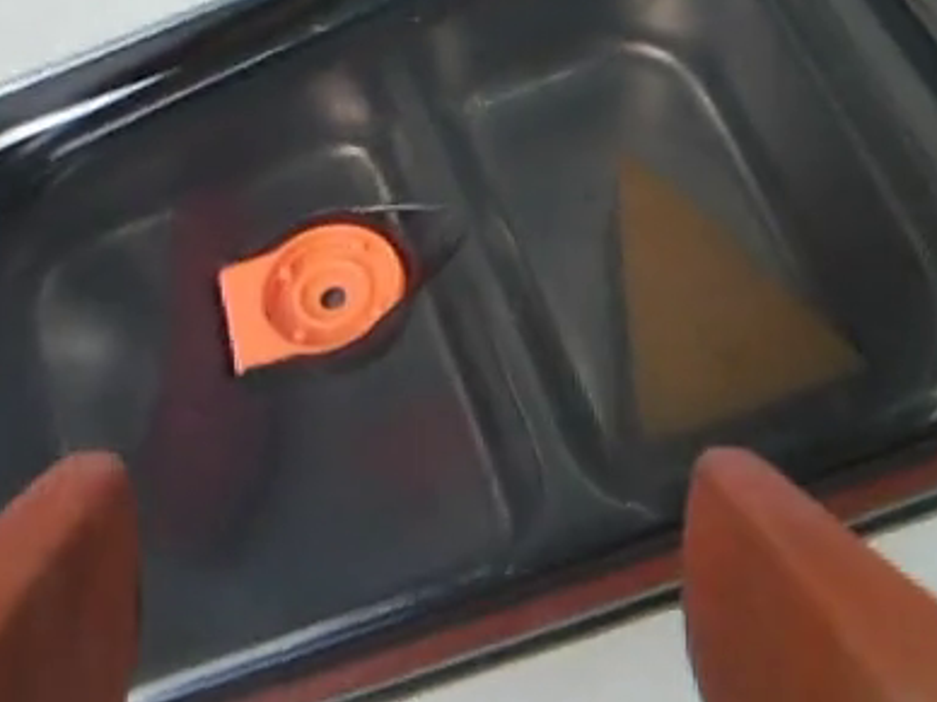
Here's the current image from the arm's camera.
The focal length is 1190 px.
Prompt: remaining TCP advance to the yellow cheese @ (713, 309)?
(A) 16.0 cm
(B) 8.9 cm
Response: (A) 16.0 cm

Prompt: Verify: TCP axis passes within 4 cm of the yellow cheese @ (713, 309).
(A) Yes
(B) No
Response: (B) No

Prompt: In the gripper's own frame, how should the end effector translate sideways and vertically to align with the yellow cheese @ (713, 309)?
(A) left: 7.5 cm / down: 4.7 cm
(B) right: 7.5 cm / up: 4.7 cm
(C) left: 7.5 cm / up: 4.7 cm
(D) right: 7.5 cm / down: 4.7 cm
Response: (D) right: 7.5 cm / down: 4.7 cm

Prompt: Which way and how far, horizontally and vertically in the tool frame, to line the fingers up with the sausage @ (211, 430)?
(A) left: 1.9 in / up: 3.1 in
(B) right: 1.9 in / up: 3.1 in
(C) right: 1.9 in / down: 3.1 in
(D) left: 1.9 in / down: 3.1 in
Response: (D) left: 1.9 in / down: 3.1 in

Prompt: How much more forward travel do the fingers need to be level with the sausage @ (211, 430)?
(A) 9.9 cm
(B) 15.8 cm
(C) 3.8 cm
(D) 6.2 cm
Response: (B) 15.8 cm

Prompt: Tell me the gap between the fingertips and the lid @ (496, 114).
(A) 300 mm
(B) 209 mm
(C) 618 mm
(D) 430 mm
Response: (B) 209 mm

